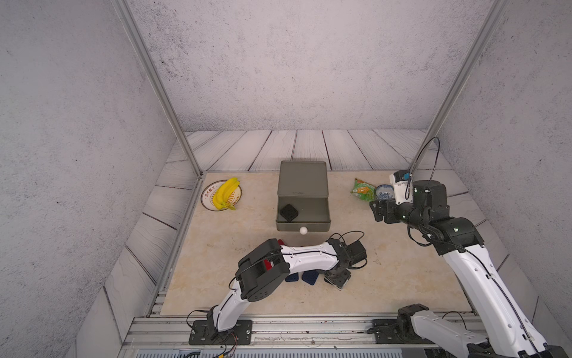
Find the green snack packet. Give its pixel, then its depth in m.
(366, 191), 1.089 m
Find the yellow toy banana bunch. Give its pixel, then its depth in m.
(221, 199), 1.051 m
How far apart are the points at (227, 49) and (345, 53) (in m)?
0.434
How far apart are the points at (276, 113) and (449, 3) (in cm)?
69.7
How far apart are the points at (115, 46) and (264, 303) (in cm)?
97.7
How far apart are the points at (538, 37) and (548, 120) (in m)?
0.236
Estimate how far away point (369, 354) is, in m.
0.710
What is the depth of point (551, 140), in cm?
58.5
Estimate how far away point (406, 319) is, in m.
0.657
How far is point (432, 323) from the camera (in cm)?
57.4
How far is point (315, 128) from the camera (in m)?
1.079
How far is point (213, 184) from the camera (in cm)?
116.2
